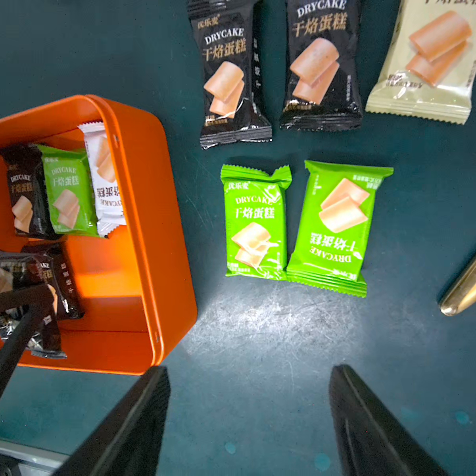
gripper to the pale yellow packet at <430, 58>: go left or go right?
Confirmed: right.

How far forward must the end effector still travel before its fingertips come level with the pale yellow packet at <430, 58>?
0.111 meters in the pointing direction.

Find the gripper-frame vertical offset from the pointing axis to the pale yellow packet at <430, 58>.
It's 0.103 meters up in the gripper's frame.

